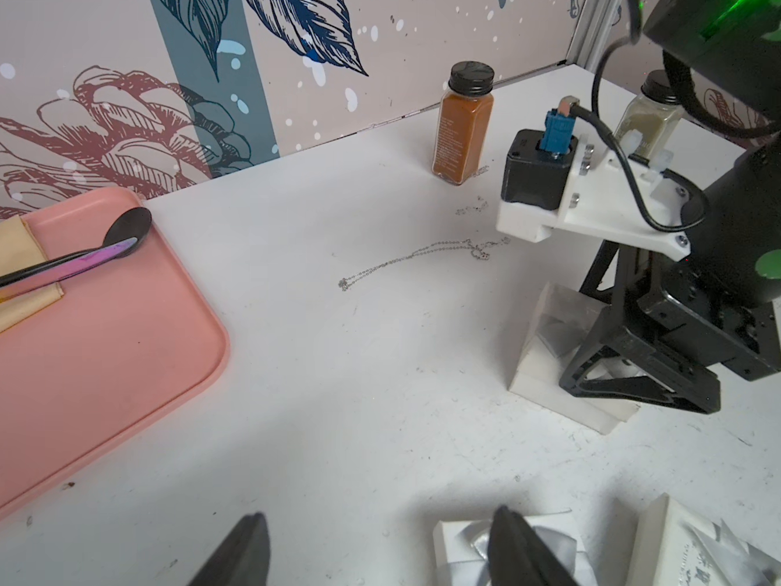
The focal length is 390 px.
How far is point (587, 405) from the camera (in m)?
0.266
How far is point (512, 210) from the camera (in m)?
0.212
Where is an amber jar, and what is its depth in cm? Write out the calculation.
Location: (467, 99)
Opposite edges: (439, 116), (487, 127)
Size in pixels = √((487 − 439)² + (127 − 116)²) = 49 px
Real size ≈ 5.0 cm
Distance from the camera = focal length × real size / size in pixels = 390 × 5.0 / 49 = 39.8 cm
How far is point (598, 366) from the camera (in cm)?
23.7
